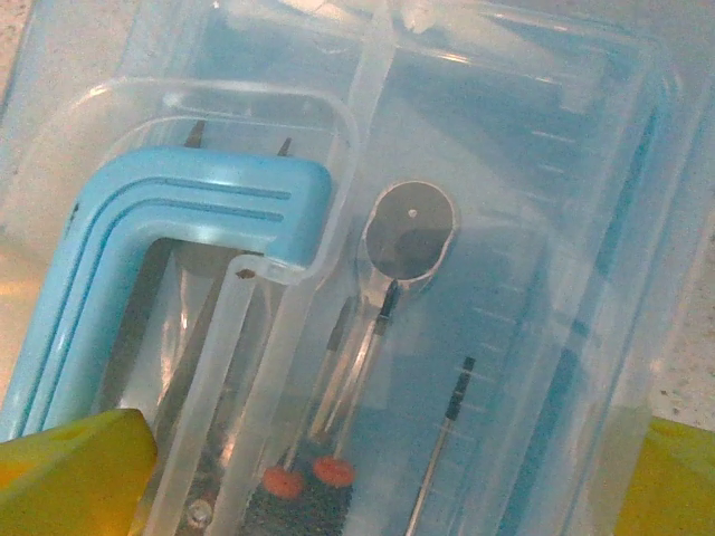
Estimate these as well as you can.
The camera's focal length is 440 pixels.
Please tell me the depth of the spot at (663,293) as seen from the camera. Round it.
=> 17 centimeters.
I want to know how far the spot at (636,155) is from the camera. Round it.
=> 18 centimeters.
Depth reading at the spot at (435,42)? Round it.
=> 20 centimeters.
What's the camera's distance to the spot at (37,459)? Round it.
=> 7 centimeters.
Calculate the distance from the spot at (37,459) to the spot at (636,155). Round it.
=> 21 centimeters.
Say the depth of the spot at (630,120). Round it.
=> 18 centimeters.
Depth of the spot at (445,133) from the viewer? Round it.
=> 19 centimeters.
